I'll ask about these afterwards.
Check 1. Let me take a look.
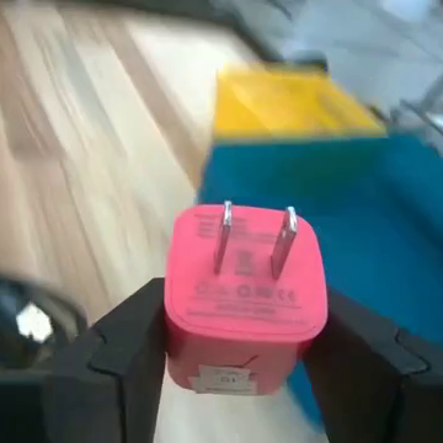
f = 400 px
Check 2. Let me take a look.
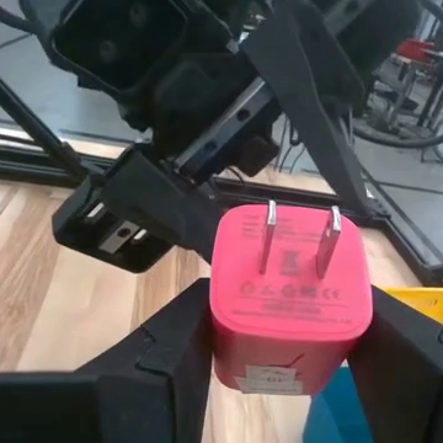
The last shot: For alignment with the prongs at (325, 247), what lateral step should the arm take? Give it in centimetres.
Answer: 0.8 right
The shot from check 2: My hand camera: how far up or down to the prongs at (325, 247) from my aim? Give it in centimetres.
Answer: 2.1 up
